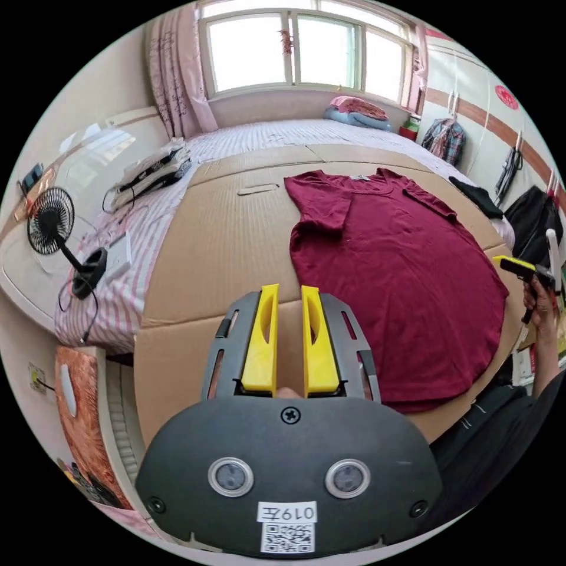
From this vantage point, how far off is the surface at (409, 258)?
310 mm
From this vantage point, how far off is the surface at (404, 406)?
181 mm
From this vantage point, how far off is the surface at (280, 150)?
737 mm
